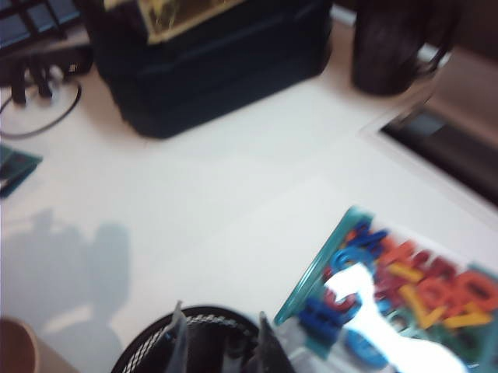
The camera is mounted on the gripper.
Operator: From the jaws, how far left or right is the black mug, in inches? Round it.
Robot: Right by 6 inches
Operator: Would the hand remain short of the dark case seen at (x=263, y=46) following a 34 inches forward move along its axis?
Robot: No
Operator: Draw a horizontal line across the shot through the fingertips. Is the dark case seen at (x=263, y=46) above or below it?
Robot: Above
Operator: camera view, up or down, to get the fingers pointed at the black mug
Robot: Up
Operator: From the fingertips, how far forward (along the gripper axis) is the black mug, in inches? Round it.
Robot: Roughly 13 inches
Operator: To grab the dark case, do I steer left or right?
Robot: Right
